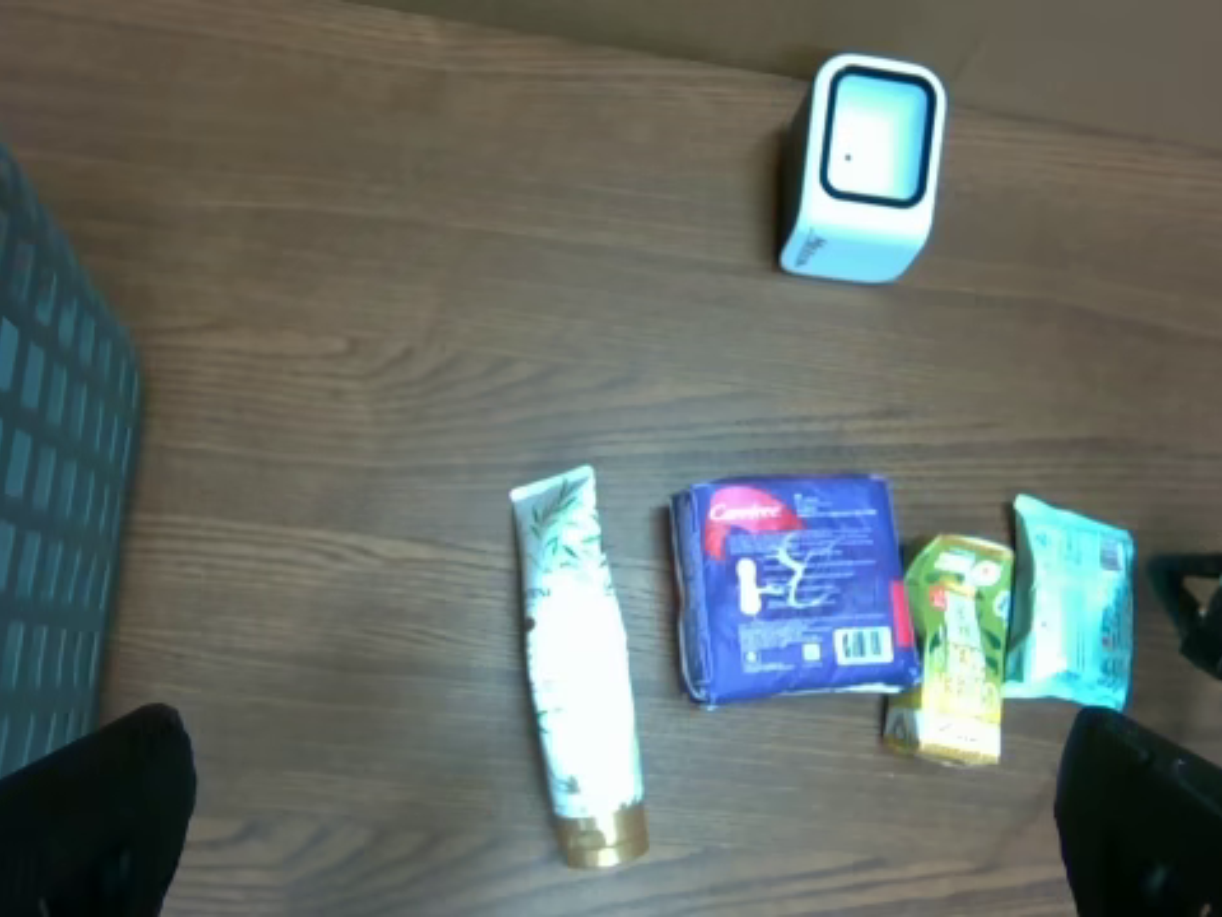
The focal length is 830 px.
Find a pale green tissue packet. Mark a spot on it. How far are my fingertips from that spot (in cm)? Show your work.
Where the fingertips would meet: pixel (606, 753), depth: about 9.5 cm
Pale green tissue packet: pixel (1070, 661), depth: about 51.2 cm
Forward = object depth - fingertip depth = 51.2 - 9.5 = 41.7 cm
Right of the fingertips: about 28.6 cm
Down from the fingertips: about 9.1 cm
Straight-line distance = sqrt(forward^2 + right^2 + down^2) = sqrt(41.7^2 + 28.6^2 + 9.1^2) = 51.4 cm
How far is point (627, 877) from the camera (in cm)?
46.7
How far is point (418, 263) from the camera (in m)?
0.537
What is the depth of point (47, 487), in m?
0.353
